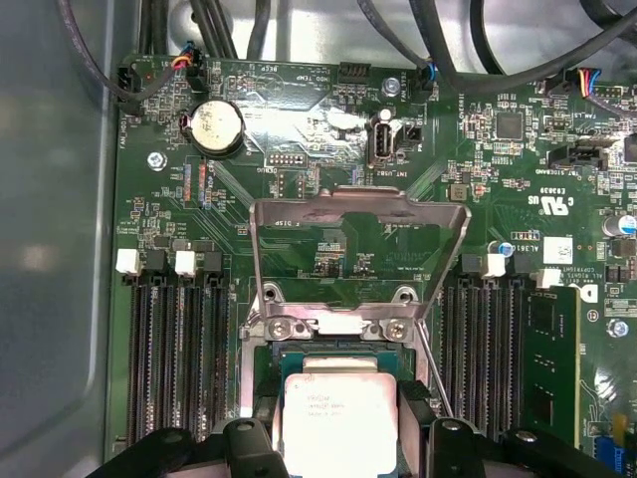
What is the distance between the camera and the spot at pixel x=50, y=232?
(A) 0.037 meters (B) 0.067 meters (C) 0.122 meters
(C)
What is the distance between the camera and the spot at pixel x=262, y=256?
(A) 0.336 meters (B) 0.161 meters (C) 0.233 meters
(B)
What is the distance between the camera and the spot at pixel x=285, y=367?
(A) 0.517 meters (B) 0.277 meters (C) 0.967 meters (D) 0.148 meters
(D)
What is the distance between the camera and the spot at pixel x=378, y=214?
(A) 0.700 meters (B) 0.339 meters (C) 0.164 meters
(C)
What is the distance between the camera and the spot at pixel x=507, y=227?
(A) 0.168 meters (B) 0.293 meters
(A)
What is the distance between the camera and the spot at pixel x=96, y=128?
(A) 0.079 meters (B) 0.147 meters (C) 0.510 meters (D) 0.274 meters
(B)
